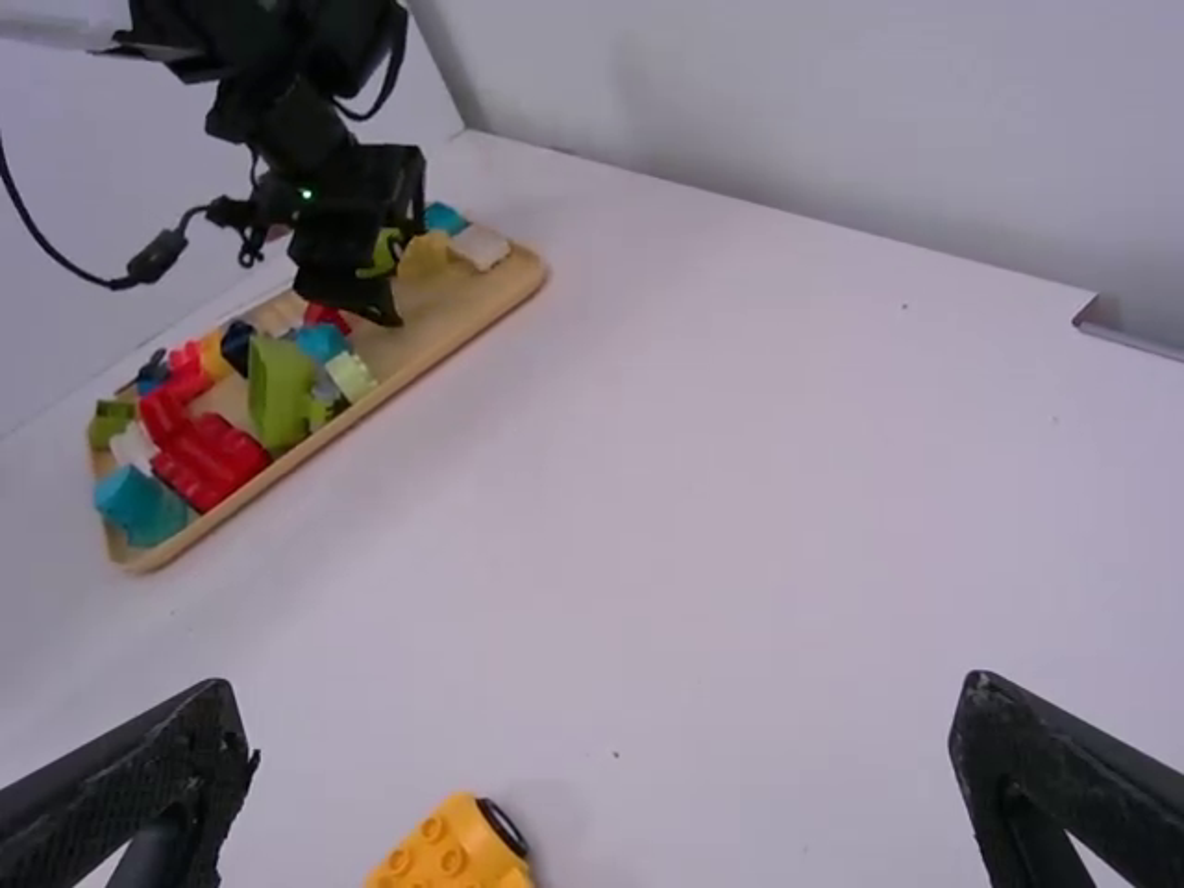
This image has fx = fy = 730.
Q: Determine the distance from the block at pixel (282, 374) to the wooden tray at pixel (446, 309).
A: Best guess: 0.146 m.
